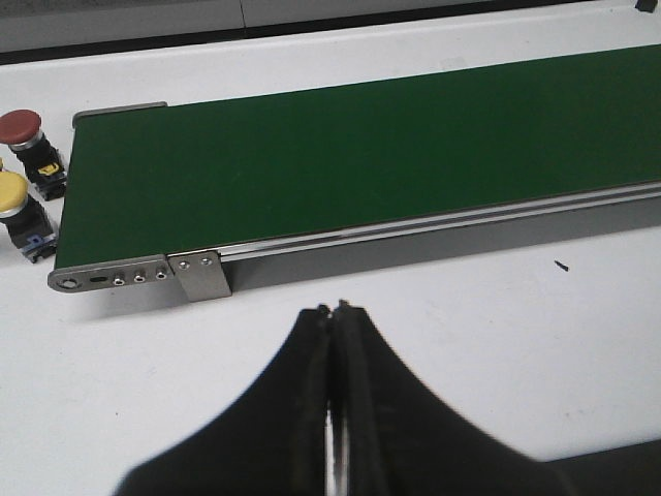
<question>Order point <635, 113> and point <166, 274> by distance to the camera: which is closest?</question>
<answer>point <166, 274></answer>
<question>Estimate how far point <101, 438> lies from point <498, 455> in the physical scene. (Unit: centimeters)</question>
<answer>37.1 cm</answer>
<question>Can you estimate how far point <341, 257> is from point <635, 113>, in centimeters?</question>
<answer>28.0 cm</answer>
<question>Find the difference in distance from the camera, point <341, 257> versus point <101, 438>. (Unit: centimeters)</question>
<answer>8.3 cm</answer>
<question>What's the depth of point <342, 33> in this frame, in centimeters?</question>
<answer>61.6 cm</answer>
